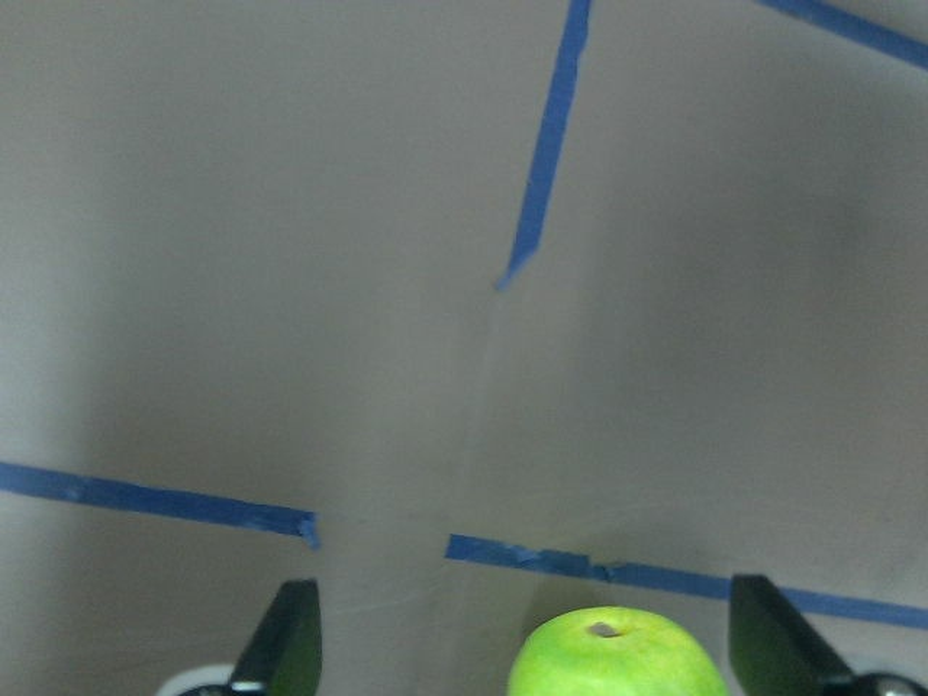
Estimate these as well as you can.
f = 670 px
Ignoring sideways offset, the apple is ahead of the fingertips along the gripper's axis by 0.088 m.
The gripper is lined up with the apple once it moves 0.036 m right and 0.067 m down.
